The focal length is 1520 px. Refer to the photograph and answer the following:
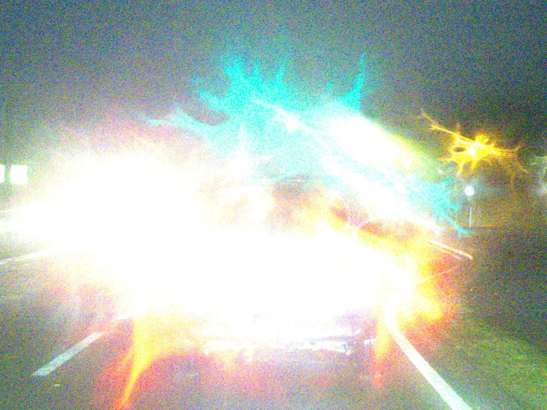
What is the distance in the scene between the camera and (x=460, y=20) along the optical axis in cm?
7801

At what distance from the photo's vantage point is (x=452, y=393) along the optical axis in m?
12.1

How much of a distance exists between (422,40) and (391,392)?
67.4 m

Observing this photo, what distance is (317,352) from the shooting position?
11.8 metres

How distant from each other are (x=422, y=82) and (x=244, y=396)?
67.6 metres

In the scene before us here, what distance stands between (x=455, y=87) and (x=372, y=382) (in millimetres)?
67268

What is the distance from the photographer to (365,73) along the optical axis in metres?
78.5

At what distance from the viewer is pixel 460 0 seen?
255ft

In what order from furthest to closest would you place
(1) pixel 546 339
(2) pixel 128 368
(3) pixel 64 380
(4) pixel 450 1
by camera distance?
1. (4) pixel 450 1
2. (1) pixel 546 339
3. (3) pixel 64 380
4. (2) pixel 128 368

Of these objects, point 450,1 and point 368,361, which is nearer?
point 368,361

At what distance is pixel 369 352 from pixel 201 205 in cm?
172

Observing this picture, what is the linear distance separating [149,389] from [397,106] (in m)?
67.5

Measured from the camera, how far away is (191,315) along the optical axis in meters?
11.8

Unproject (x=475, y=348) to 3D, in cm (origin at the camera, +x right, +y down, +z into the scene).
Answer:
(191, 134, 1436)

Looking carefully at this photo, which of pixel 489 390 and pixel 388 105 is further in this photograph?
pixel 388 105

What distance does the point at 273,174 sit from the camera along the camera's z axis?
11877 mm

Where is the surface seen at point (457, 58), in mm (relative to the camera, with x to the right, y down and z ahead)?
(9453, -7506, 78357)

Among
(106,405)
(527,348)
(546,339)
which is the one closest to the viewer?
(106,405)

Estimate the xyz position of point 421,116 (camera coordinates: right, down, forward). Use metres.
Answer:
(7.67, -4.54, 78.59)

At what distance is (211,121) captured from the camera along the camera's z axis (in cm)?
1176

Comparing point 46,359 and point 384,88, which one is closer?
point 46,359

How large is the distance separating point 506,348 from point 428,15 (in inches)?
2558

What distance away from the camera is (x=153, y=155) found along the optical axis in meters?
11.8
